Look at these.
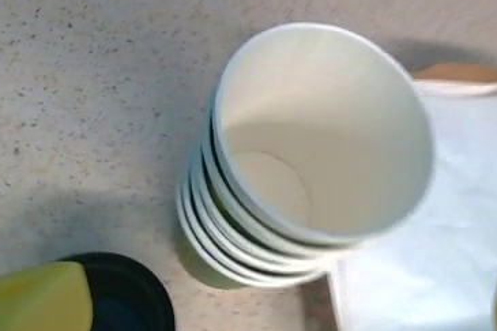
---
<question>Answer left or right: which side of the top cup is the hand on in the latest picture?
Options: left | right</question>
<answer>left</answer>
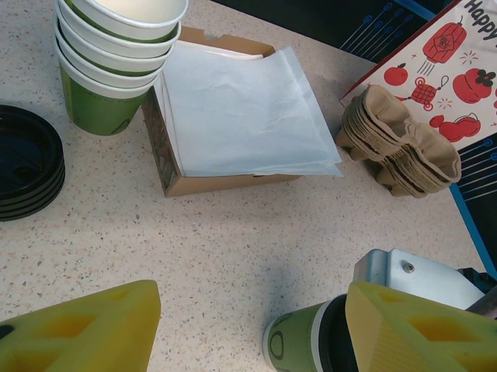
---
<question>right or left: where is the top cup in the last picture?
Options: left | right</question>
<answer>left</answer>
